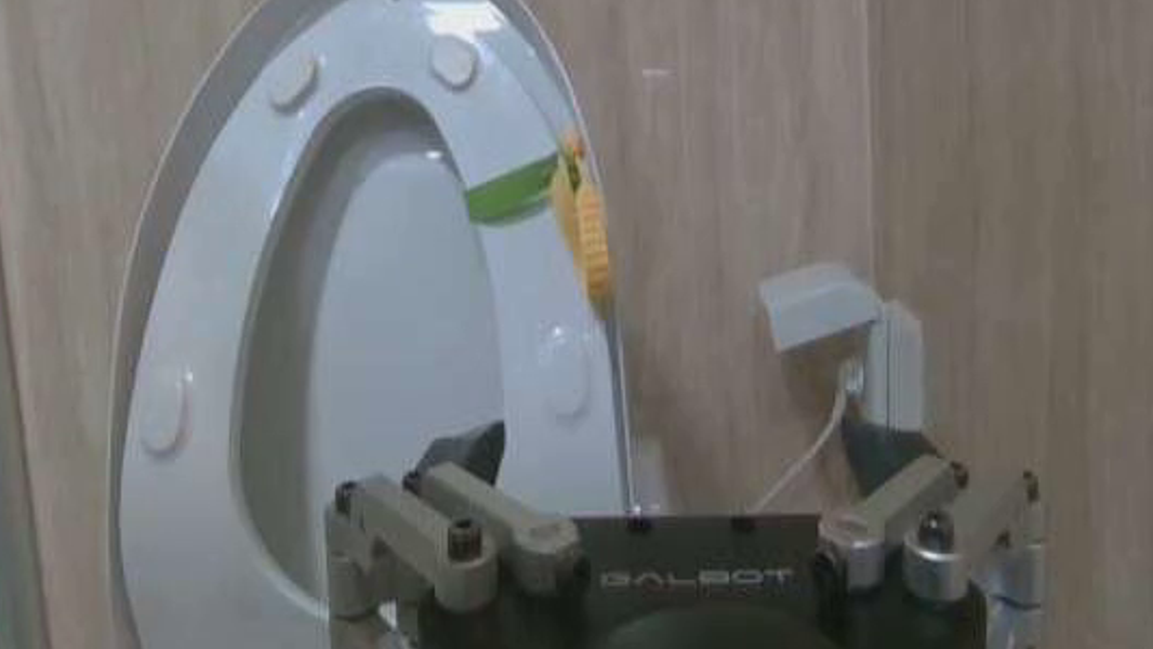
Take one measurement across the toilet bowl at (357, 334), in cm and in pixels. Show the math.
Physical size ≈ 37.8 cm
Edges: (118, 338), (616, 330)
Size in the image = √((616 − 118)² + (338 − 330)²) = 498 px
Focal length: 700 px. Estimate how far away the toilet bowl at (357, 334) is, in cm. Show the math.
Distance = focal length × physical size / size in the image = 700 × 37.8 / 498 = 53.1 cm
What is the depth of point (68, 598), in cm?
84.8
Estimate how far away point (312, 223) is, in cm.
56.7
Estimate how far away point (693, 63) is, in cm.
83.8
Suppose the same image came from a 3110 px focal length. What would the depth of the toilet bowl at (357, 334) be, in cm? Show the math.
Distance = focal length × physical size / size in the image = 3110 × 37.8 / 498 = 236.1 cm
